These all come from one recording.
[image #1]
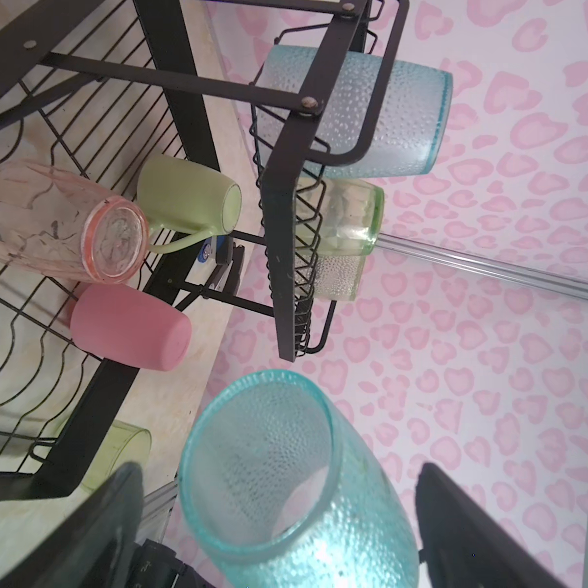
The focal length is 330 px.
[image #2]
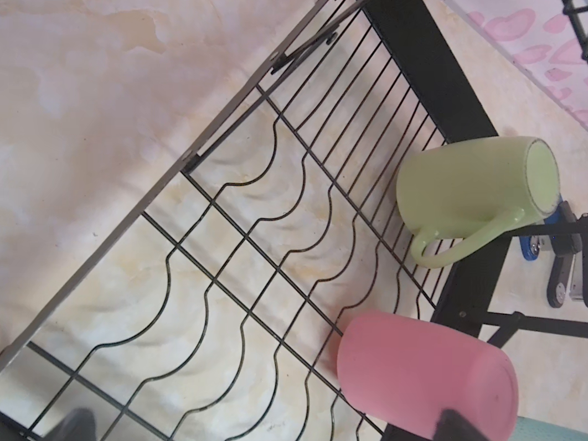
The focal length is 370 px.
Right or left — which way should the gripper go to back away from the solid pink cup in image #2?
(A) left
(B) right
A
